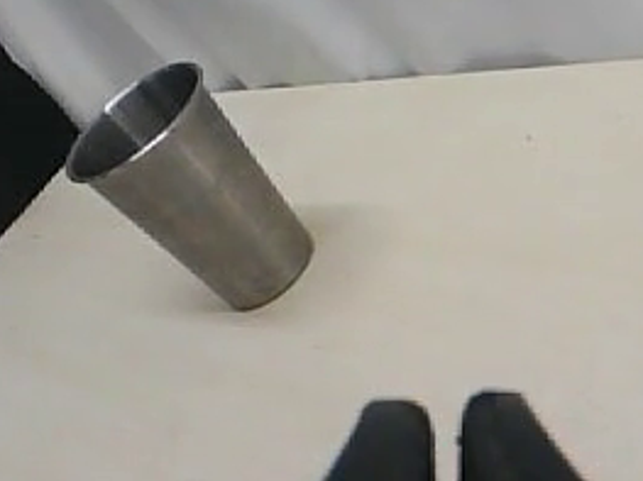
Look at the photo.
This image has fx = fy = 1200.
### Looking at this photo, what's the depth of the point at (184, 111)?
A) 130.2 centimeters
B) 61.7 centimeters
B

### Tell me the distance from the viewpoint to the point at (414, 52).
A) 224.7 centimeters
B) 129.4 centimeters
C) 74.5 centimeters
C

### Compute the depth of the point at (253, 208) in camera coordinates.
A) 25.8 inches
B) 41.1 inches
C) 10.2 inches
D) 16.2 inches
A

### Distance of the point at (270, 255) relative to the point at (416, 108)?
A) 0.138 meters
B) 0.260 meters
A

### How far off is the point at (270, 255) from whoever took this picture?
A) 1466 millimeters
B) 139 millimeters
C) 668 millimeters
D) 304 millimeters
C

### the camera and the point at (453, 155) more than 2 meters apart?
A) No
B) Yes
A

